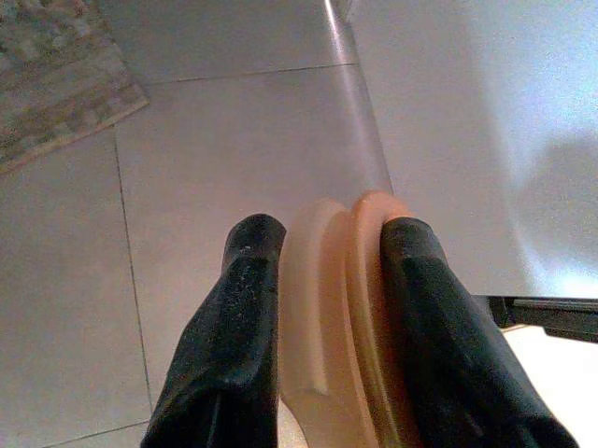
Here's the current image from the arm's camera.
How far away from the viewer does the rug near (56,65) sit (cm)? about 66.9cm
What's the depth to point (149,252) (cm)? about 66.0cm
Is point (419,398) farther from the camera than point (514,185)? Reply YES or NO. NO
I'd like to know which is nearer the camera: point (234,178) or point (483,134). point (483,134)
